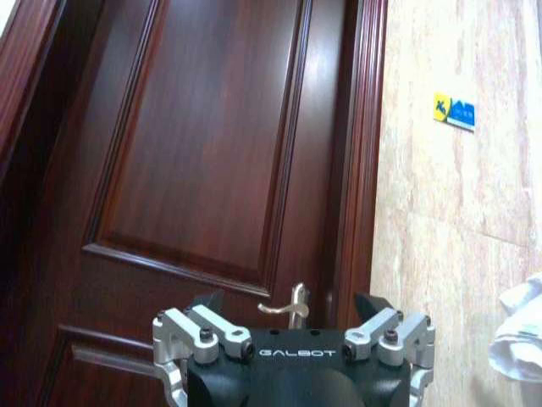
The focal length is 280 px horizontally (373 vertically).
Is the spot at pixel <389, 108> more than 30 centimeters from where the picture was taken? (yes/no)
yes

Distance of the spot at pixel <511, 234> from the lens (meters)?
0.683 meters

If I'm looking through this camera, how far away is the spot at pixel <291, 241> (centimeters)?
69.4 centimeters

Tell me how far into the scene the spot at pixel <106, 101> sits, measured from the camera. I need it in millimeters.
687 millimeters

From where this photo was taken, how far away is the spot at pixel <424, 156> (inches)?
27.2 inches

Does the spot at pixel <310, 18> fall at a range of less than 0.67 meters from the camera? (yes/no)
no

